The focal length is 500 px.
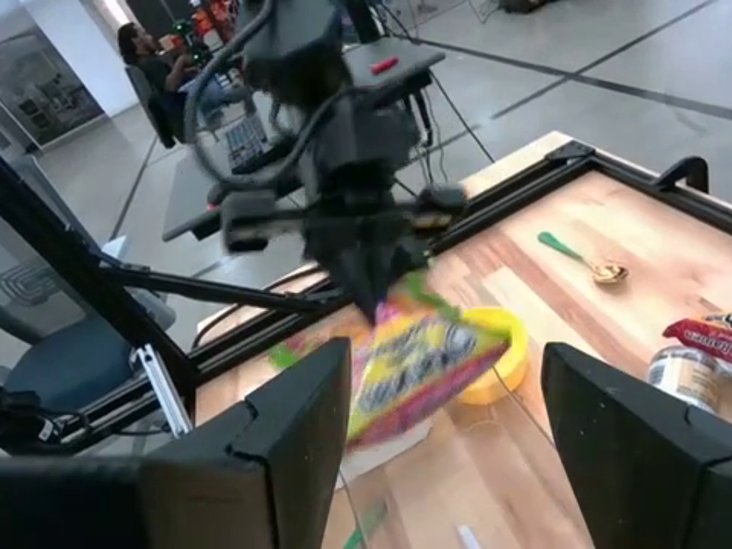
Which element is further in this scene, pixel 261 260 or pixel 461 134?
pixel 461 134

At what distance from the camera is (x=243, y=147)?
1.368 metres

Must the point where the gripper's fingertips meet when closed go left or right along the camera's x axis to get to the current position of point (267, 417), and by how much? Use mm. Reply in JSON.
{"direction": "left", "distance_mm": 32}

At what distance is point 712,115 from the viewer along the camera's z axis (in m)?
2.240

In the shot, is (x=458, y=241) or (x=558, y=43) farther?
(x=558, y=43)

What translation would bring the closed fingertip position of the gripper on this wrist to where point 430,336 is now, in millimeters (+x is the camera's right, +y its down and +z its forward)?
(23, 20, 205)

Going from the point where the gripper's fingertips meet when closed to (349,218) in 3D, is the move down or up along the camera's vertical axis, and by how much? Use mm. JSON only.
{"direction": "up", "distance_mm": 57}

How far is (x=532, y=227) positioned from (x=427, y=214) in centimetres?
40.8

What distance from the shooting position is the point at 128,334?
70.7 cm

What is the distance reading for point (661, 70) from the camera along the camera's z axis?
108.78 inches

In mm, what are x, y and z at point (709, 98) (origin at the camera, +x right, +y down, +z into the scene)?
(1733, -889, 2354)

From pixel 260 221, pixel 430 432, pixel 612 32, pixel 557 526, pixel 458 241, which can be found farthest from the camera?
pixel 612 32

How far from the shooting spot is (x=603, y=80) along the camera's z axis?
298.6cm

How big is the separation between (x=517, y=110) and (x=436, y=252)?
2713 millimetres

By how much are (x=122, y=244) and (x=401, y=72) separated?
3.625ft

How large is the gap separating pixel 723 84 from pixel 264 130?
7.912 feet

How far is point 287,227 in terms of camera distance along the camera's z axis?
0.348m

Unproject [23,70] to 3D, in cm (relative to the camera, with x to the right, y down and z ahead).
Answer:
(-354.8, -211.7, 538.2)

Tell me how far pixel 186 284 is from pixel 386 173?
0.458 m

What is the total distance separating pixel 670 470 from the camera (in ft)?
0.199

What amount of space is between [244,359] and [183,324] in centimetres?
202.3

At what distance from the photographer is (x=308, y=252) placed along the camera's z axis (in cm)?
36.1

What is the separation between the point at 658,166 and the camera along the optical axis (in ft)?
6.944

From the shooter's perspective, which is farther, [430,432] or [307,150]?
[430,432]

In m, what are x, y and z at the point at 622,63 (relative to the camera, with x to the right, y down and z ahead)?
(1.644, -1.353, 3.036)

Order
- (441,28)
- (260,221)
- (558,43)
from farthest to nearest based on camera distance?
(441,28)
(558,43)
(260,221)

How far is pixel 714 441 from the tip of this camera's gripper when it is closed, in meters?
0.055
